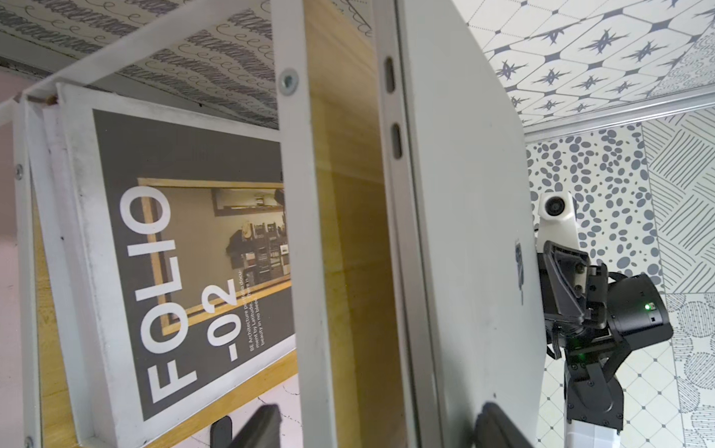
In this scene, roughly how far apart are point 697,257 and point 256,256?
2.533 feet

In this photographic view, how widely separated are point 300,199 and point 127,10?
0.304 metres

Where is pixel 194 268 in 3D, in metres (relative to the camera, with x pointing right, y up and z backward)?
(-0.097, -0.025, -0.210)

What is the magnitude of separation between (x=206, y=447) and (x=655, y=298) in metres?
0.555

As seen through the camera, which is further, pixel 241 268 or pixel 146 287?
pixel 241 268

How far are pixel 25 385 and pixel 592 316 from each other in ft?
1.483

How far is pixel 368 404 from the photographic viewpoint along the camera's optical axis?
0.362ft

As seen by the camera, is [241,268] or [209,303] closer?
[209,303]

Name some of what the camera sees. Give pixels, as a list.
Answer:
- laptop lid [471,208]

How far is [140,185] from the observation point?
0.190 m

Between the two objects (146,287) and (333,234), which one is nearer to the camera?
(333,234)

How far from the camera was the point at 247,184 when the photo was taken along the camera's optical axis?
252 mm

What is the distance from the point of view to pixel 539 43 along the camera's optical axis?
390 mm

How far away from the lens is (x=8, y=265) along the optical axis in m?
0.294

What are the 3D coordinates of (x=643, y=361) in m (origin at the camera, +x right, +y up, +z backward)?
(0.555, -0.251, -0.619)

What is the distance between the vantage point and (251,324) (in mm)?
240

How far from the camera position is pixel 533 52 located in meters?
0.406

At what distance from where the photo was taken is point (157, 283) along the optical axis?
7.49 inches
